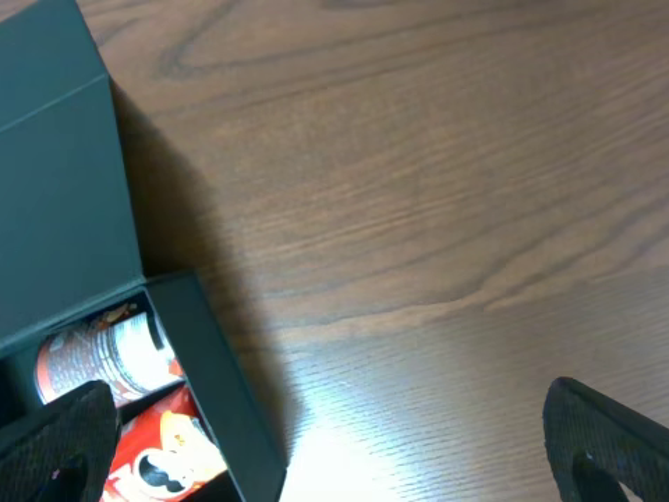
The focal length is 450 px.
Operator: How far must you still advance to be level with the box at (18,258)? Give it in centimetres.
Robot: 20.6 cm.
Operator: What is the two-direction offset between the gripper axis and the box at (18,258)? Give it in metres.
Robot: Move the gripper 0.212 m left and 0.064 m down.
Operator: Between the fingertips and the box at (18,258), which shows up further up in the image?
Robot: In the image, the box at (18,258) appears further up.
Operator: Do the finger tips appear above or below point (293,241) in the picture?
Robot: The finger tips appear below point (293,241) in the picture.
